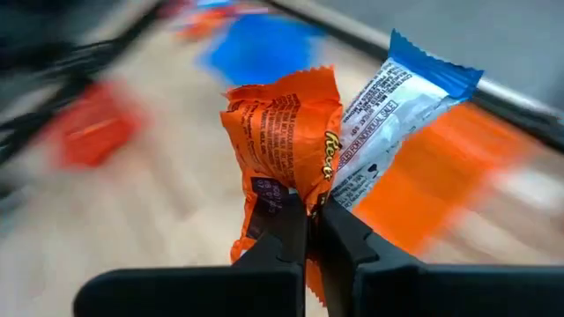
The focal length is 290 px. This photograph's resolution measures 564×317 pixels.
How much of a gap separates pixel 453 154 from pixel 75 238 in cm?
57.4

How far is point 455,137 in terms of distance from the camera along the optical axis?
1.046ft

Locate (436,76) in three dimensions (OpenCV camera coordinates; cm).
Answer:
(5.5, -3.1, 10.6)

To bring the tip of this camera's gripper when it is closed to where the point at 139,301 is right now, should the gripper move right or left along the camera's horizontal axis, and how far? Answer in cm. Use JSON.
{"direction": "left", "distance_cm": 2.9}

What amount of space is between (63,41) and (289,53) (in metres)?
0.465

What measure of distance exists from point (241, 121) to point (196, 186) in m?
0.352

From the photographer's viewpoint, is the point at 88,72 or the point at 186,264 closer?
the point at 186,264

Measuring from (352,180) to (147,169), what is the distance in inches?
17.78

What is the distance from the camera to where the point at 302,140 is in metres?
0.094

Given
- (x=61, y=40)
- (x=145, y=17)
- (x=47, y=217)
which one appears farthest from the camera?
(x=145, y=17)

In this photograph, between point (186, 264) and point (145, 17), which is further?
point (145, 17)

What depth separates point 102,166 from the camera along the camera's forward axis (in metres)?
0.521

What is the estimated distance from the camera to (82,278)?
42.6 centimetres

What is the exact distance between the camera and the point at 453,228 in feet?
0.949

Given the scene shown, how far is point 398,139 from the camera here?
0.106 meters

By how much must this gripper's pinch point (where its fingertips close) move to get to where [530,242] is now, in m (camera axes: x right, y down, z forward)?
(0.214, 0.059, 0.154)

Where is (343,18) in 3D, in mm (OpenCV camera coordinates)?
(87, -223, 452)

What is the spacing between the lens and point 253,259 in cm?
6.1

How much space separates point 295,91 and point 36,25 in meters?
0.700

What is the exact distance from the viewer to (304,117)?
3.85 inches

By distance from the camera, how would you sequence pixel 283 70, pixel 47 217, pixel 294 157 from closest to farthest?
pixel 294 157 → pixel 283 70 → pixel 47 217

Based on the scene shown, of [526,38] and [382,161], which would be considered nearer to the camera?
[382,161]

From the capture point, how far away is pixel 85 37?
729mm

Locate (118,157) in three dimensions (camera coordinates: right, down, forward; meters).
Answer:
(-0.309, -0.003, 0.518)

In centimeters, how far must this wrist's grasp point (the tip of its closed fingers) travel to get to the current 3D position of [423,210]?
24.1

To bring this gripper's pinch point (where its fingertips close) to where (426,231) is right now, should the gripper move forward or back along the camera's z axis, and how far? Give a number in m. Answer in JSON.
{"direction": "forward", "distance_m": 0.188}

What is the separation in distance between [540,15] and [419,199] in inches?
11.15
